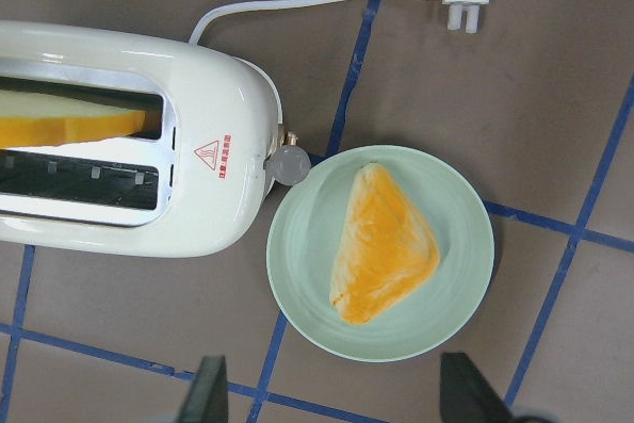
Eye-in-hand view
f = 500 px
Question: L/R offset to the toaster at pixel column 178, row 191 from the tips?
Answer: Left 0.081m.

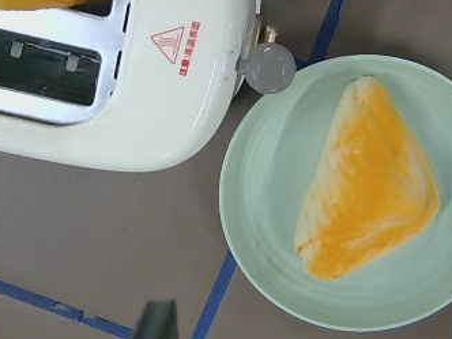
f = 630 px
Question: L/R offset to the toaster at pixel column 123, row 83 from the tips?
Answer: Left 0.078m.

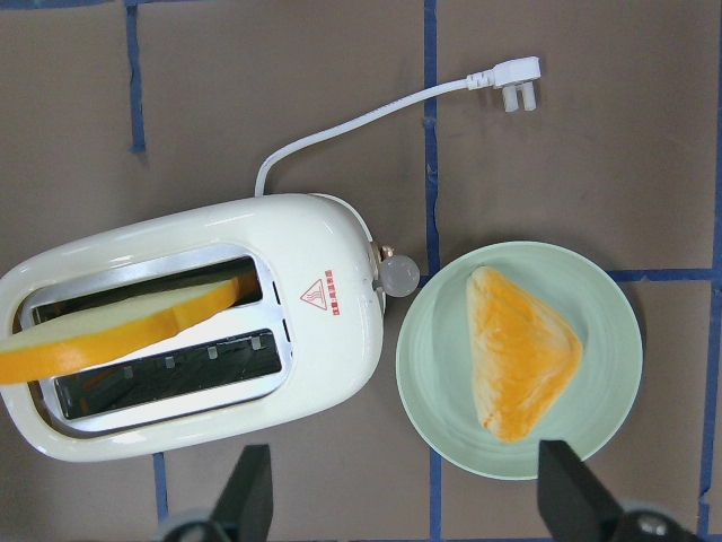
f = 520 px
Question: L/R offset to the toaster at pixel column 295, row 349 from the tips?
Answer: Left 0.050m.

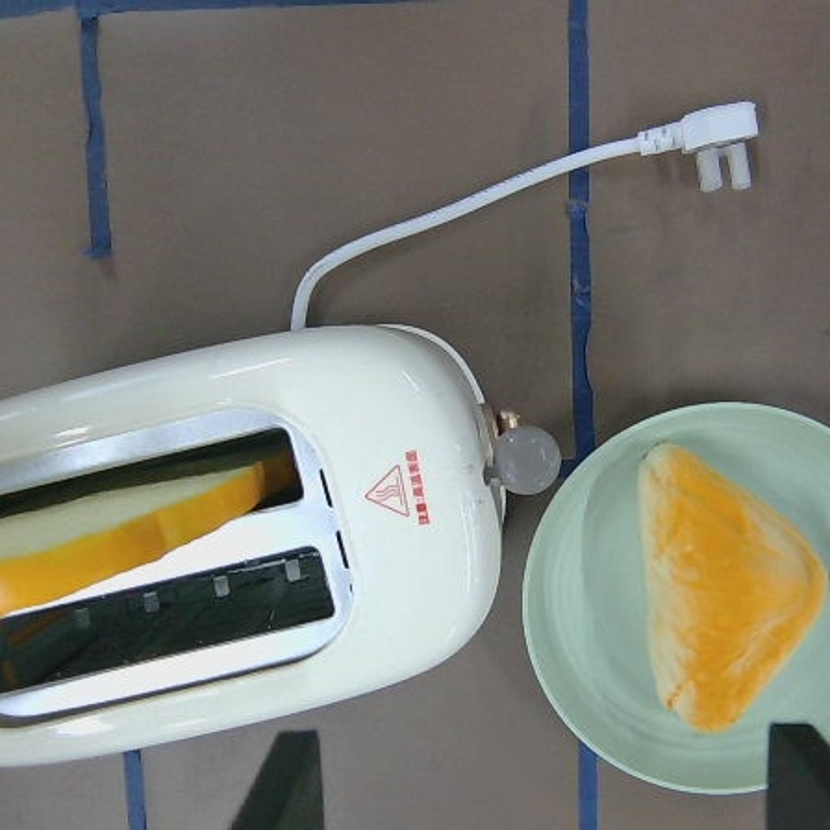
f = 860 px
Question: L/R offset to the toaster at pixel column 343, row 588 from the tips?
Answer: Left 0.058m.

